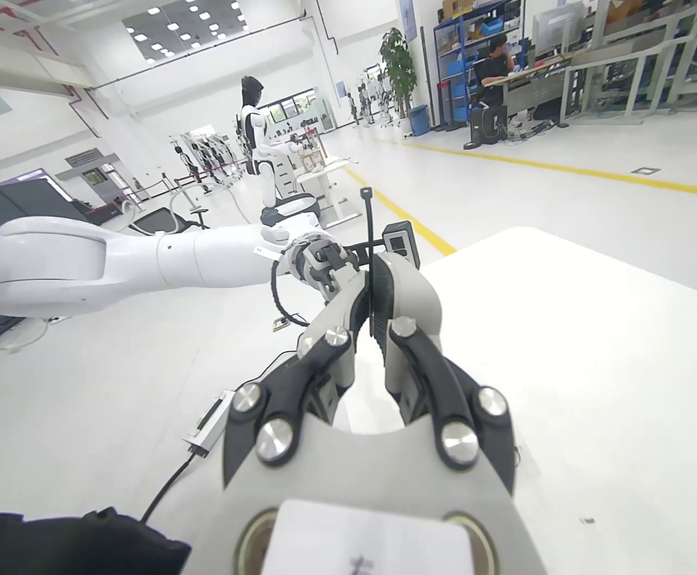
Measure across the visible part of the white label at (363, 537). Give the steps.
True span ≈ 3.5 cm
Edge pixels: (271, 537), (468, 537)
Span in the image = 468 - 271 = 197 px
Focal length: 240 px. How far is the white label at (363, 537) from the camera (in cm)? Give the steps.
Distance from the camera = focal length * true span / span in the image = 240 * 3.5 / 197 = 4.3 cm
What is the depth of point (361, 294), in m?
0.105
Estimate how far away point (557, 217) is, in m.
1.737
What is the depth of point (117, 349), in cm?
200.8
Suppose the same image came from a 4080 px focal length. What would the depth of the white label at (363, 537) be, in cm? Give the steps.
Distance from the camera = focal length * true span / span in the image = 4080 * 3.5 / 197 = 72.5 cm
